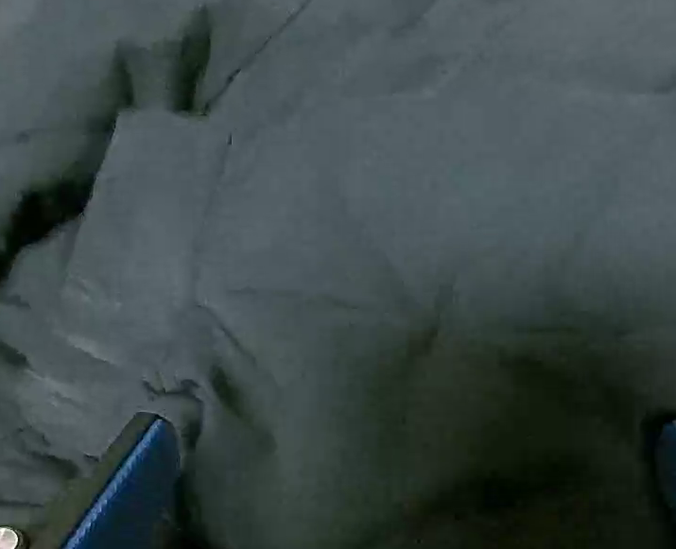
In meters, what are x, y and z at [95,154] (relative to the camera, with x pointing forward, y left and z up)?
(0.215, 0.098, 0.046)

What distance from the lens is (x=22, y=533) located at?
0.074 meters

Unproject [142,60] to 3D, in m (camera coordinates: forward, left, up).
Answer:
(0.226, 0.085, 0.089)

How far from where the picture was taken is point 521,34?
21.4 centimetres

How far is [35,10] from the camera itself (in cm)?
23.8

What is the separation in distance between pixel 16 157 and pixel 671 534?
0.815ft

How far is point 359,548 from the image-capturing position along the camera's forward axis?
0.375 feet

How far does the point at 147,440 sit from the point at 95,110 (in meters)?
0.162

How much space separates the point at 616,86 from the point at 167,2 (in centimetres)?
19.6

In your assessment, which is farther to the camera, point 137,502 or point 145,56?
point 145,56

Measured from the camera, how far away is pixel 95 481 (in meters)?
0.090

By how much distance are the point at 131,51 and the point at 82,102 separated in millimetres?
31

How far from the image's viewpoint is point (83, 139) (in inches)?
8.43

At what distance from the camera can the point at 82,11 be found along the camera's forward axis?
236 mm

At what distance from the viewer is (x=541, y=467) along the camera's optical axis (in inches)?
4.46
